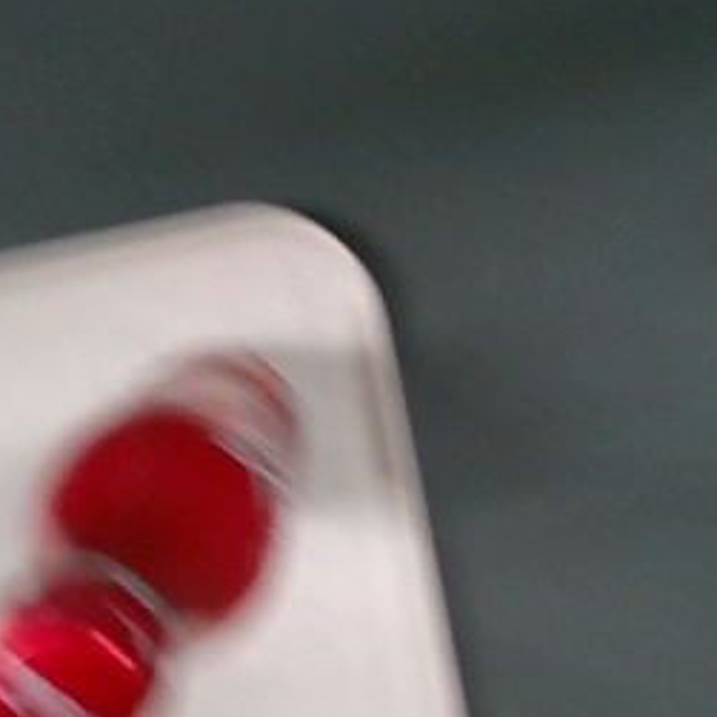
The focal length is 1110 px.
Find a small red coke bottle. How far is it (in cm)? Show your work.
Location: (161, 509)
Edges: (48, 485), (204, 628)
Apparent span = sqrt((204 - 48)^2 + (628 - 485)^2) = 212 px
True span: about 4.2 cm
Distance = focal length * true span / apparent span = 1110 * 4.2 / 212 = 22.0 cm
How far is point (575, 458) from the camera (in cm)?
31.9
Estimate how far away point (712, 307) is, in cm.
31.0
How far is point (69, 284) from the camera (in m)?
0.310
